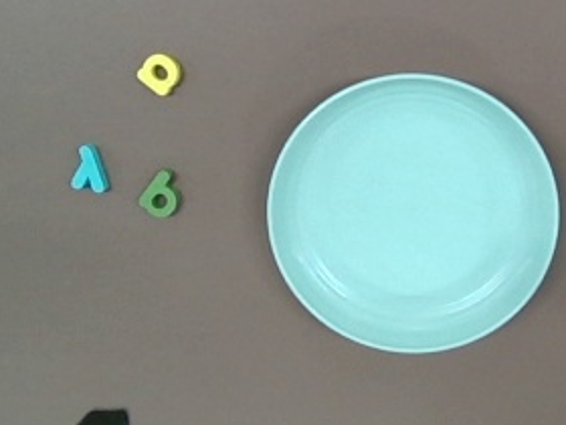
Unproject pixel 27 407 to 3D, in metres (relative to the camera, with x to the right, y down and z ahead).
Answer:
(-0.193, 0.148, 0.658)

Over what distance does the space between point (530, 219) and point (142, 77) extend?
28.4cm

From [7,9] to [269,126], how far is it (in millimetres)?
195

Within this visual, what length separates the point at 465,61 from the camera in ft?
1.680

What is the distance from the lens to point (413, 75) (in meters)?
0.497

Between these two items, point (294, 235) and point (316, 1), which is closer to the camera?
point (316, 1)

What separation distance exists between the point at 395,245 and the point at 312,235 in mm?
59

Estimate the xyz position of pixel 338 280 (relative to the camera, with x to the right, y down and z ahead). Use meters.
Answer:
(0.041, 0.048, 0.571)

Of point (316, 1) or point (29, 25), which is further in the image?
point (29, 25)

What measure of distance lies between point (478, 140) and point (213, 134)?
0.606ft

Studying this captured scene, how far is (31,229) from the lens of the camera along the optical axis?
24.05 inches

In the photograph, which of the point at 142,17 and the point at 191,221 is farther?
the point at 191,221

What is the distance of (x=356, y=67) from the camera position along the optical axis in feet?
1.733

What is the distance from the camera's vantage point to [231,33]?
53.7 centimetres

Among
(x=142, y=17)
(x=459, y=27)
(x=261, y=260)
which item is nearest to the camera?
(x=459, y=27)

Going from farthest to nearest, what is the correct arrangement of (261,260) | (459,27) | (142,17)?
(261,260), (142,17), (459,27)

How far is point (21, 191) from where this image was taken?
60.3 centimetres

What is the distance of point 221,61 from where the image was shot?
0.545 m

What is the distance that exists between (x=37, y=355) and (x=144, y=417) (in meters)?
0.094

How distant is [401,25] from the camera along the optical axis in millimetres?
513

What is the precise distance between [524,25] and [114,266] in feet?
1.123

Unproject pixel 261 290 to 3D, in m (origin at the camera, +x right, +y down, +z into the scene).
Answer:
(-0.013, 0.056, 0.592)

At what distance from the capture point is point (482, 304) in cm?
54.9
